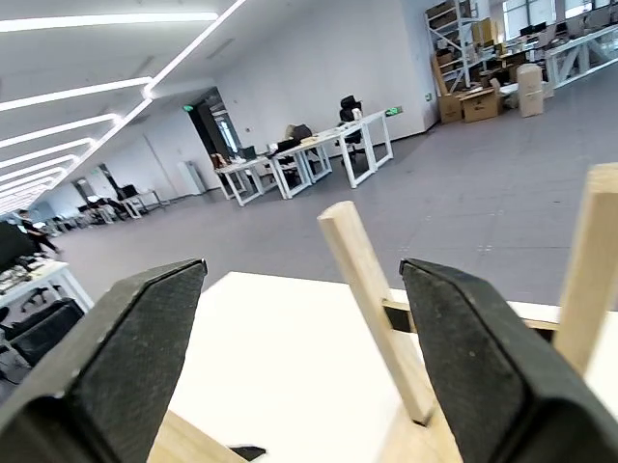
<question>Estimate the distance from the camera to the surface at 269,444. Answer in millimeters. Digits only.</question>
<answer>350</answer>
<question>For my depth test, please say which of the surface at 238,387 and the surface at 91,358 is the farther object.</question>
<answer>surface at 238,387</answer>
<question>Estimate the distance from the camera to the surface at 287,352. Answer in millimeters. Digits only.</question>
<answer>477</answer>
